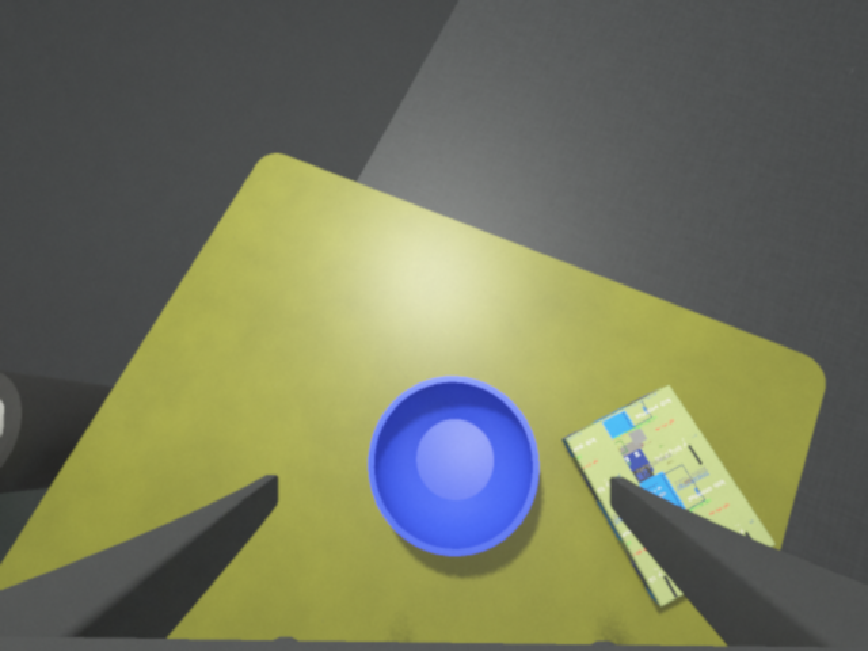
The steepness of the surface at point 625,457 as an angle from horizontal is 0°.
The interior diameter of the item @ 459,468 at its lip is 91 mm.
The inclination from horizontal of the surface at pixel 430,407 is 44°.
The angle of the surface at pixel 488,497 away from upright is 54°.
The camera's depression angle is 74°.
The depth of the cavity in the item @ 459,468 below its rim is 32 mm.
